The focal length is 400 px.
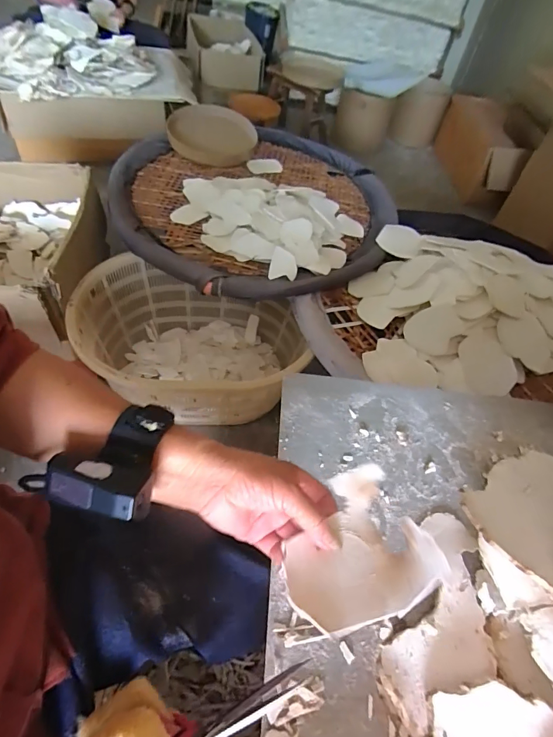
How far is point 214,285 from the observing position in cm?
98.1

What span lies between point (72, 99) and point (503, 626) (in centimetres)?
234.0

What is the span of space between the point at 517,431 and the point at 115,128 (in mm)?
2183

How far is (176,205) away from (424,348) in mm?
844

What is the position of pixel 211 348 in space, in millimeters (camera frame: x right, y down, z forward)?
(-195, -61, 1209)

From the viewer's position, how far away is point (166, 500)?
309 mm

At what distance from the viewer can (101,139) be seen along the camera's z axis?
194.6 cm

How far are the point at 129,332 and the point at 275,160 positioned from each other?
78.9cm

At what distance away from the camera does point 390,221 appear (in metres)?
1.19

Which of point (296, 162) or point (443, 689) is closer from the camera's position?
point (443, 689)

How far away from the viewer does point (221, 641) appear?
41.7 cm

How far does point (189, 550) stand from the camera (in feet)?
1.35

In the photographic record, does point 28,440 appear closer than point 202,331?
Yes

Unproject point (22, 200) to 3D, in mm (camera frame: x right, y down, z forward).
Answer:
(-785, -520, 1249)

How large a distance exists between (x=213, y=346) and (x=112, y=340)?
11.12 inches

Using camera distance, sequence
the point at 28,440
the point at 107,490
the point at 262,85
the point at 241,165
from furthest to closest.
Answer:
the point at 262,85 → the point at 241,165 → the point at 28,440 → the point at 107,490

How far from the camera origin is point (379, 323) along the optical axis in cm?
97.1

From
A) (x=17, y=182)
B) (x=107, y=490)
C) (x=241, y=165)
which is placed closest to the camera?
(x=107, y=490)

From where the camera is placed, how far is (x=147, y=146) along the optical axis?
1.45m

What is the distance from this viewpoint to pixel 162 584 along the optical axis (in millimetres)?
392

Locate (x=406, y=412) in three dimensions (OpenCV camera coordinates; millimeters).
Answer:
(170, 57, 528)

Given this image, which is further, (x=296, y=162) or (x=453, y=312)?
(x=296, y=162)

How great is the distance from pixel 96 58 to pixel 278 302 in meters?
1.79
